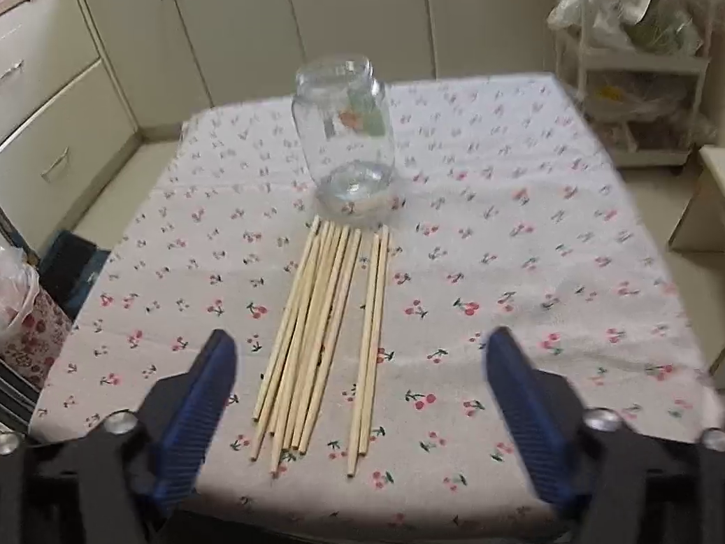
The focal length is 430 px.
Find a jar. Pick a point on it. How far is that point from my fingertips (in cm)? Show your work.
Where the fingertips would meet: at (364, 347), depth ≈ 12.9 cm
Jar: at (340, 108), depth ≈ 32.8 cm
Ahead = object depth − fingertip depth = 32.8 − 12.9 = 19.9 cm
Right of the fingertips ≈ -1.7 cm
Down from the fingertips ≈ -13.0 cm
Straight-line distance = √(ahead² + right² + down²) = √(19.9² + (-1.7)² + (-13.0)²) = 23.8 cm
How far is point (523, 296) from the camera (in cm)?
29.4
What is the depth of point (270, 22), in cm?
111.2
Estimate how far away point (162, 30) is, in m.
1.163
